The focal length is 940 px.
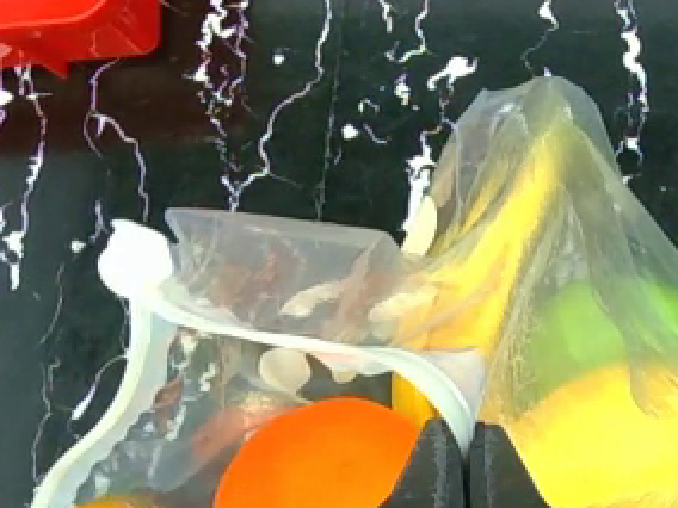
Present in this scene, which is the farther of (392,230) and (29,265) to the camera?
(29,265)

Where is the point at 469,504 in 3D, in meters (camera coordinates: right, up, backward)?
(0.016, -0.031, -0.113)

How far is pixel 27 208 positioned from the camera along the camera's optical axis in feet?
1.511

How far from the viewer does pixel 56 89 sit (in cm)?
46.7

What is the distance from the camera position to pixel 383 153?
1.387ft

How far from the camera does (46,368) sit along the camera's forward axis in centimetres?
44.5

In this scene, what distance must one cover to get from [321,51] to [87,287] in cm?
15.1

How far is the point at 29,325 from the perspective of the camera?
450mm

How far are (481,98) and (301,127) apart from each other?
0.270 ft

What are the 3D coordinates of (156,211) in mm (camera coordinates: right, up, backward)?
(-81, 19, -444)

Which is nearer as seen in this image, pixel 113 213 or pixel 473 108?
pixel 473 108

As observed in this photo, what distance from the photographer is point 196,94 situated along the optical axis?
45.0 centimetres

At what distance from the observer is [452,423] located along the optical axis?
128 mm

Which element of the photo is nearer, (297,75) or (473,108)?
(473,108)

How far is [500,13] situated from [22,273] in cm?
24.8

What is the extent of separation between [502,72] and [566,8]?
0.041 metres

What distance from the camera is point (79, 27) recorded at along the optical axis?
385 mm

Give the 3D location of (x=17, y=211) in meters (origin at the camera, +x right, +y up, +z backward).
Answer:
(-0.147, 0.019, -0.462)

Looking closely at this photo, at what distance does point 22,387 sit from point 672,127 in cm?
31.3

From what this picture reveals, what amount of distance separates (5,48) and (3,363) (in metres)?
0.141

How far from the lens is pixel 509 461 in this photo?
0.122 metres
